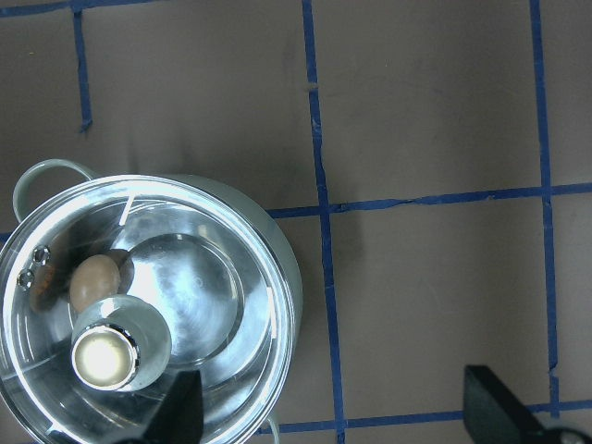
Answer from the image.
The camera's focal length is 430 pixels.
[request] If I'm looking through this camera, how far away is the lid at (186, 252)?
A: 42.5 cm B: 22.6 cm C: 12.1 cm D: 79.8 cm
[reply] A
[request] Forward gap along the approach axis between gripper tips and the egg at (95, 277)?
A: 23.0 cm B: 79.9 cm C: 42.9 cm
[reply] A
[request] Looking at the image, how far left or right of the fingertips is the egg at (95, 277)?
A: right by 19.7 cm B: left by 19.7 cm
[reply] B
